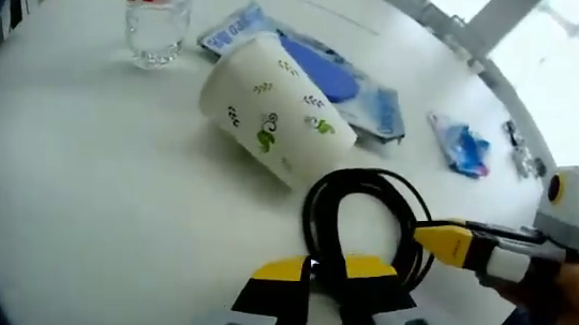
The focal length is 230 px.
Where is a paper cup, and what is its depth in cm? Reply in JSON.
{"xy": [258, 95], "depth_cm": 11.0}
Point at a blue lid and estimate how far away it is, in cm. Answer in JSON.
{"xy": [332, 79], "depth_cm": 23.0}
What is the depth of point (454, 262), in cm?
13.3
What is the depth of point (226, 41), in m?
0.188
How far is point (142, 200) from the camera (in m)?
0.104
